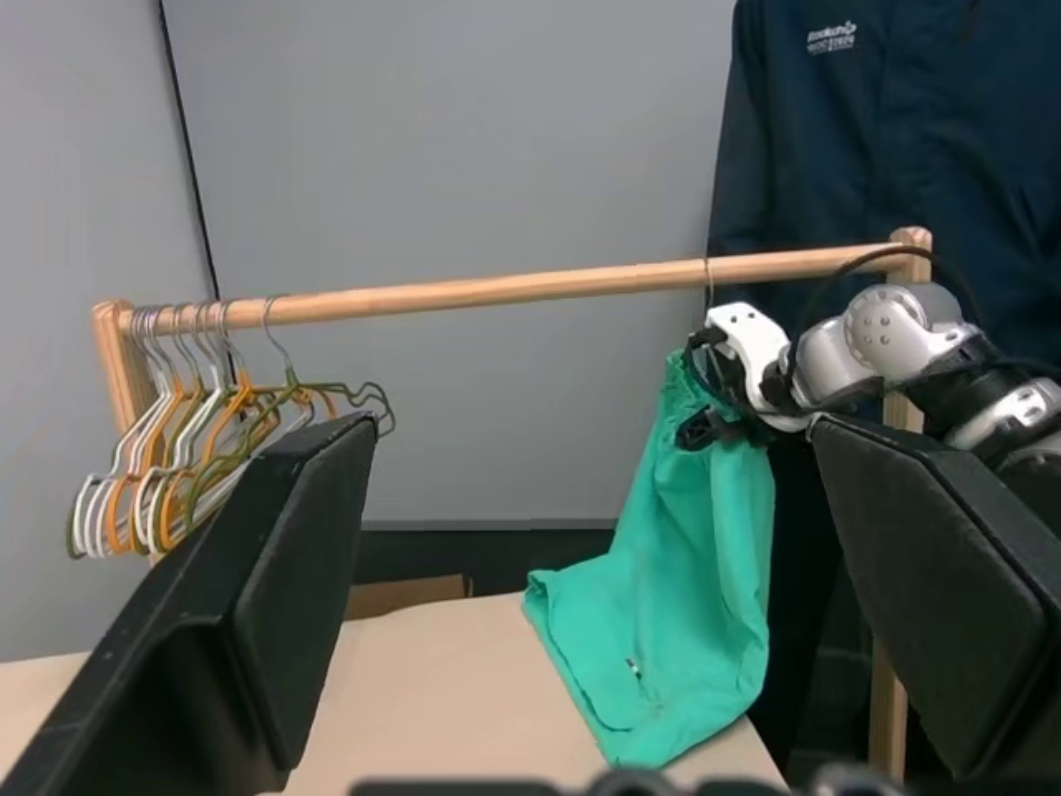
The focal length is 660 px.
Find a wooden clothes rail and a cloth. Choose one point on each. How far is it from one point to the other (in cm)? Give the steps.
Wooden clothes rail: pixel (123, 360), depth ≈ 61.0 cm
Cloth: pixel (650, 629), depth ≈ 56.3 cm
Difference across the image ≈ 53.9 cm
Depth difference = 61.0 - 56.3 = 4.7 cm
Distance = √(difference across the image² + depth difference²) = √(53.9² + 4.7²) = 54.1 cm
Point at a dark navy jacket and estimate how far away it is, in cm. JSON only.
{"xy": [882, 115], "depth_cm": 69.0}
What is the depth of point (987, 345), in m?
0.36
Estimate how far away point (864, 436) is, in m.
0.09
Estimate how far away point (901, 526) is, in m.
0.08
